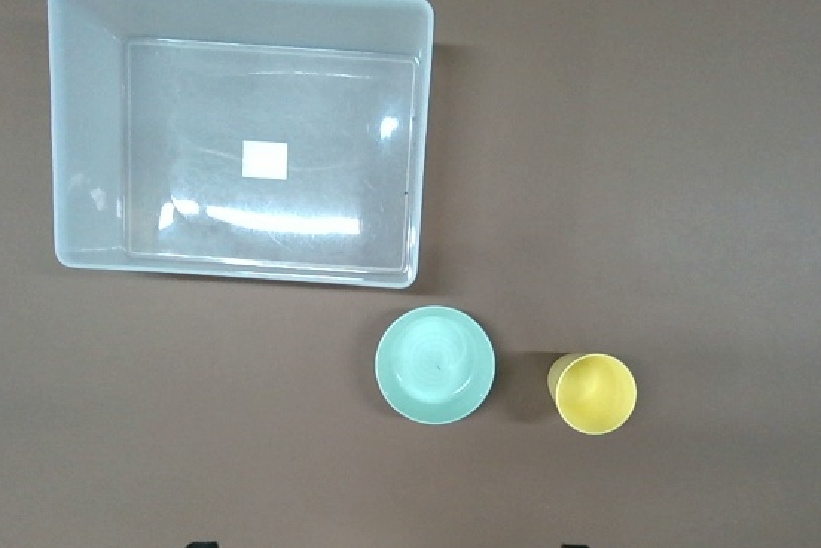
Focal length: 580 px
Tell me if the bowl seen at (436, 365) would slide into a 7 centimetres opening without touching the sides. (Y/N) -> N.
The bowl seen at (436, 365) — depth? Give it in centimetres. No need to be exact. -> 62 centimetres.
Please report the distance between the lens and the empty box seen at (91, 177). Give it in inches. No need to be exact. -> 21 inches.
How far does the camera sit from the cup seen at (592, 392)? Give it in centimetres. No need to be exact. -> 59 centimetres.
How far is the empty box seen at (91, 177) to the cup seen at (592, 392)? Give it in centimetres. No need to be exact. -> 53 centimetres.
